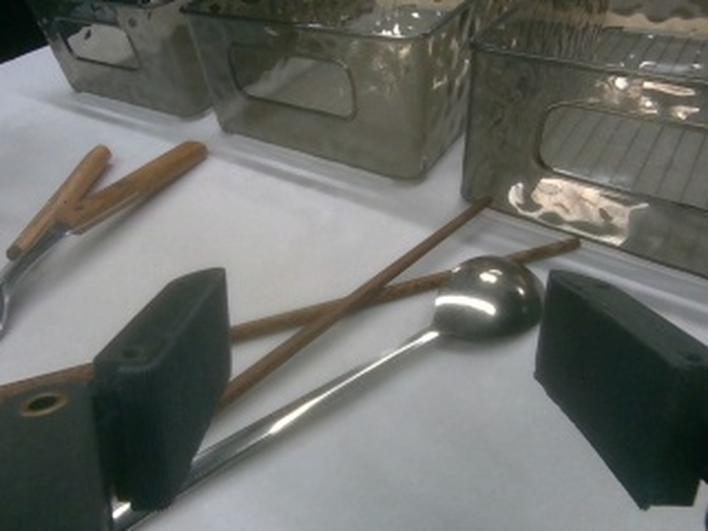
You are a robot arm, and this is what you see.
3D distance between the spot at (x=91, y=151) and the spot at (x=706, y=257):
12.8 in.
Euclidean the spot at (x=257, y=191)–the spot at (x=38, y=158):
6.7 in.
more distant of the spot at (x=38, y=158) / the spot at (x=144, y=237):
The spot at (x=38, y=158).
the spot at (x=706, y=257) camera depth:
7.4 in.
